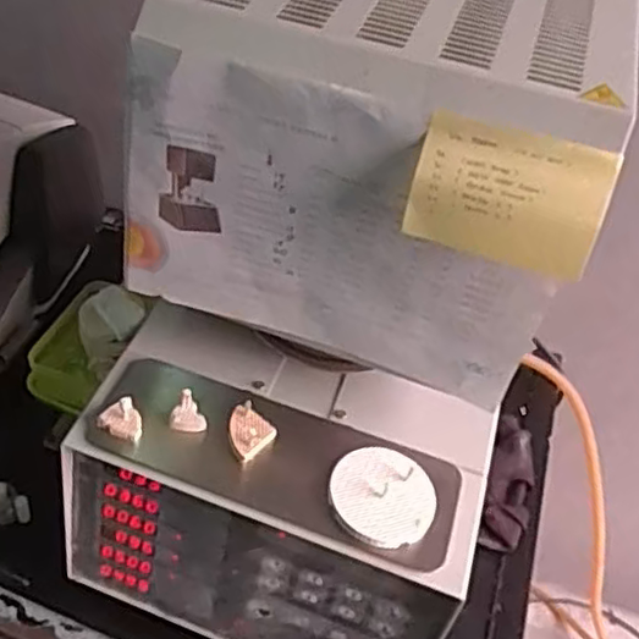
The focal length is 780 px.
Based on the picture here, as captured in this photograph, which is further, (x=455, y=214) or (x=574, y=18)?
(x=574, y=18)

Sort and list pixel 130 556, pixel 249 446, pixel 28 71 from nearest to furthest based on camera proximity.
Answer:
pixel 249 446
pixel 130 556
pixel 28 71

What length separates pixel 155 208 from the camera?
53.8 centimetres

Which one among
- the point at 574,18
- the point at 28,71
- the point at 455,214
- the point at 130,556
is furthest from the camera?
the point at 28,71

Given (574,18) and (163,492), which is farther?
(163,492)

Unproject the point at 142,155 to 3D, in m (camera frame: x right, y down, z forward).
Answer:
(-0.119, -0.110, 0.510)

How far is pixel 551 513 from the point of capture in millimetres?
1503

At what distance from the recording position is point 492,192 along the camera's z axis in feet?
1.449

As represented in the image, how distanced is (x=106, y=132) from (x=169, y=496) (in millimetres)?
684

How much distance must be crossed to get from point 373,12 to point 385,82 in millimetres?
68

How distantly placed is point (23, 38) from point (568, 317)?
2.651ft

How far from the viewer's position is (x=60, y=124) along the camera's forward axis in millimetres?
861

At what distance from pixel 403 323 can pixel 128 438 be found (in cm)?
23.4

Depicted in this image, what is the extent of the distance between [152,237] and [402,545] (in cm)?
28.8

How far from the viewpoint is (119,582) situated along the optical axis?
0.707 metres

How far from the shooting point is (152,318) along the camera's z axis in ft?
2.363

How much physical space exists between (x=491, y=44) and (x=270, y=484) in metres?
0.347

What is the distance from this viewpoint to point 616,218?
3.296ft

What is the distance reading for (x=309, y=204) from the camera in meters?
0.505

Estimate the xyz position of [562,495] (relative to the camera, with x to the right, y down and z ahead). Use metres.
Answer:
(0.436, 0.318, 1.482)

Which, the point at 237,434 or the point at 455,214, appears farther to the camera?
the point at 237,434

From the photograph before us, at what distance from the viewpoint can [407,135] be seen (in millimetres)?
446

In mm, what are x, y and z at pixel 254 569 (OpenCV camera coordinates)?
(-54, 203, 637)
